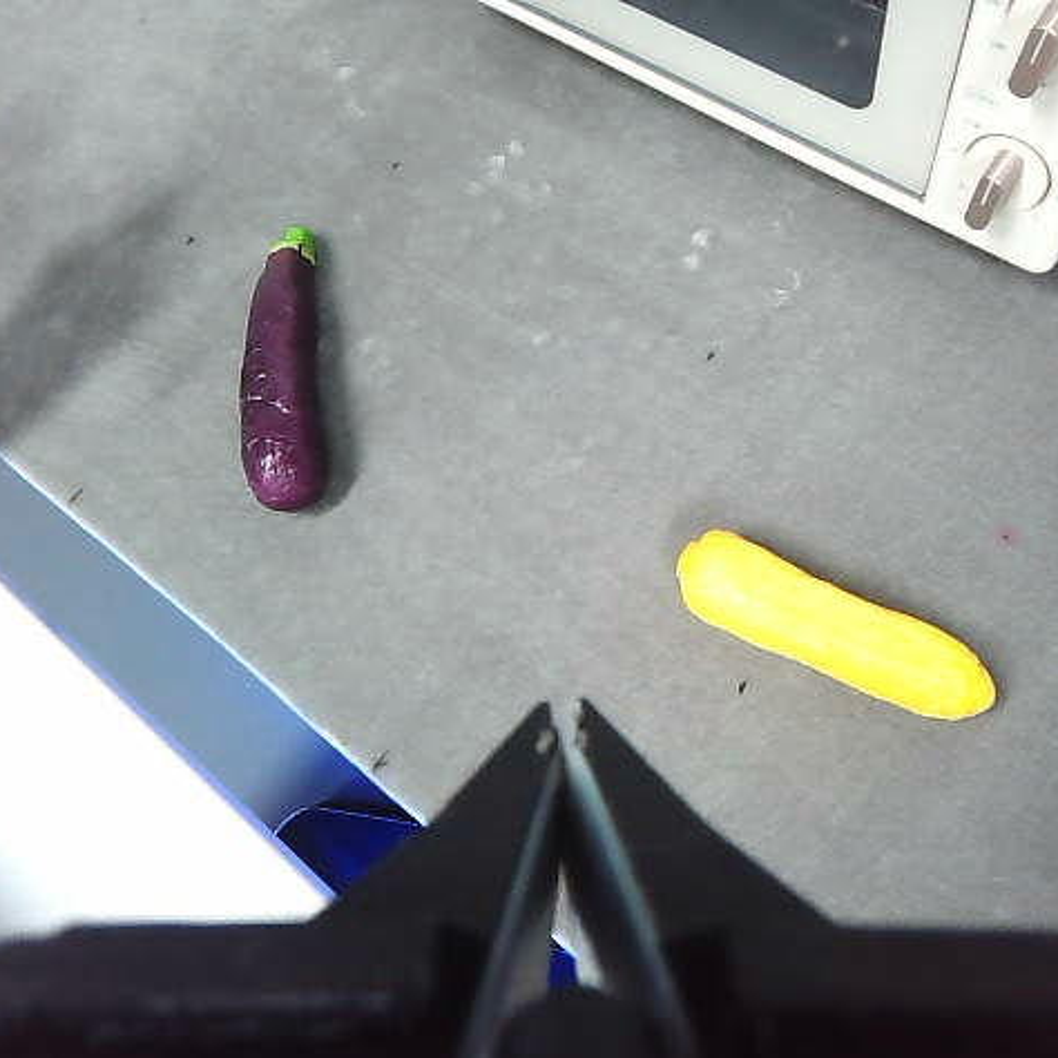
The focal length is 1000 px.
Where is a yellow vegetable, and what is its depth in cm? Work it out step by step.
Location: (835, 623)
Endpoints: (677, 558), (993, 704)
Span in the image = sqrt((993 - 677)**2 + (704 - 558)**2) = 348 px
Real span ~ 13.5 cm
Distance = focal length * real span / span in the image = 1000 * 13.5 / 348 = 38.8 cm
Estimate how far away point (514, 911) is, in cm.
8.8
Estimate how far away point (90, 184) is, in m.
0.583
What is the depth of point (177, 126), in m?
0.590
